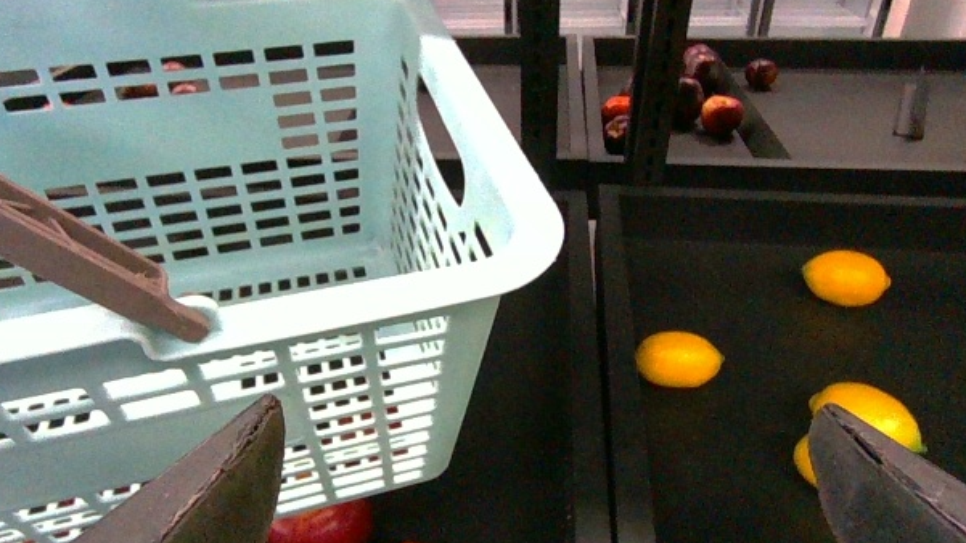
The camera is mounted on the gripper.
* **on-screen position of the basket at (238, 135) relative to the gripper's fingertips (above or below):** above
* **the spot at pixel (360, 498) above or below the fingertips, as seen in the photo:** below
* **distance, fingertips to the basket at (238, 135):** 384 mm
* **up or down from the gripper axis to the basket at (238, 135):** down
